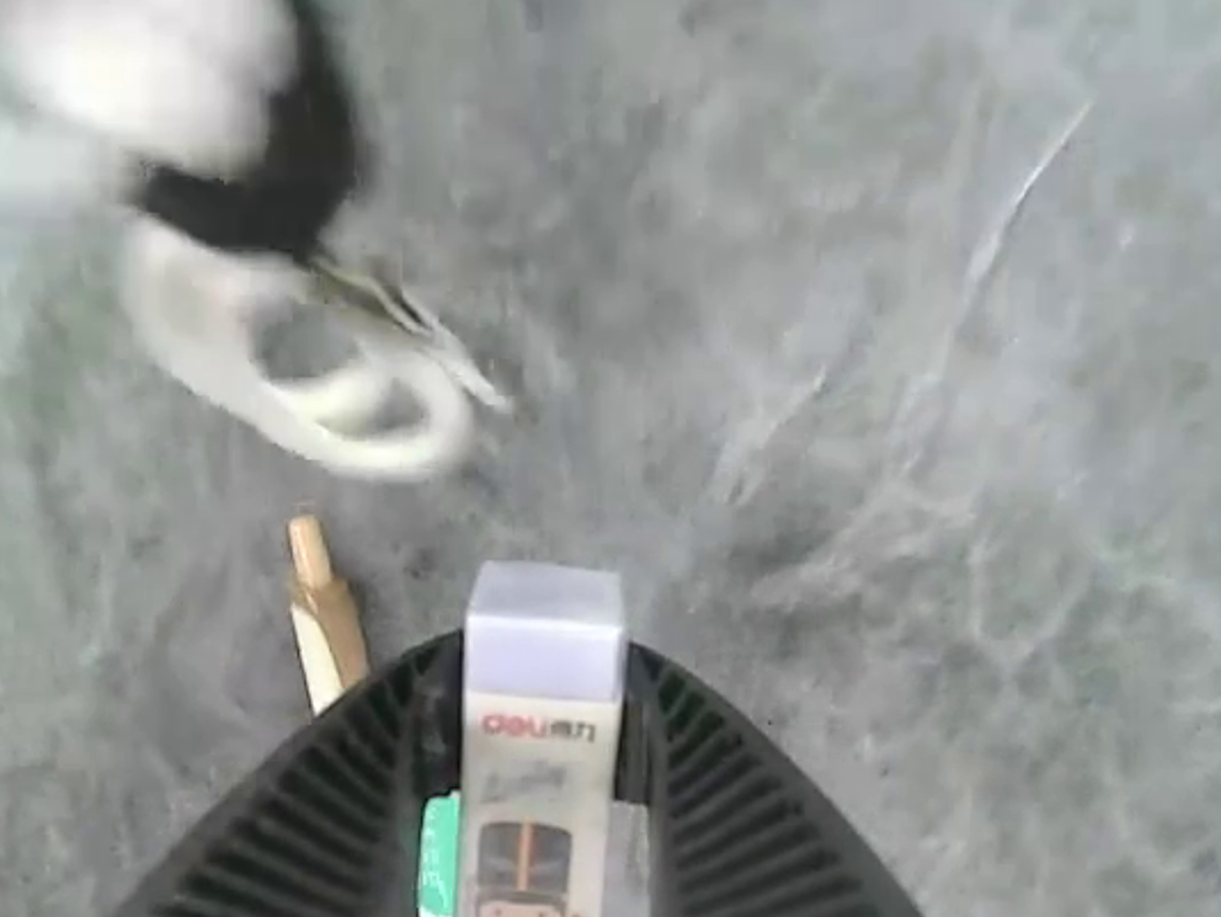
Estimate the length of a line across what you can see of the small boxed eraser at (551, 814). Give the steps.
True size ≈ 1.7 cm
Endpoints: (463, 805), (608, 820)
Apparent size = √((608 - 463)² + (820 - 805)²) = 146 px
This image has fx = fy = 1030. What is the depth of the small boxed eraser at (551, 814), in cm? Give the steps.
Depth = focal length · true size / apparent size = 1030 · 1.7 / 146 = 12.0 cm
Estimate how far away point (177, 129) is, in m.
0.183
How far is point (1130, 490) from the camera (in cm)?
19.2
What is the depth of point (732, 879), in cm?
9.3
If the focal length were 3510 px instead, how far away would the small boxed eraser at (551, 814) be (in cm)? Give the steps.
Depth = focal length · true size / apparent size = 3510 · 1.7 / 146 = 40.9 cm
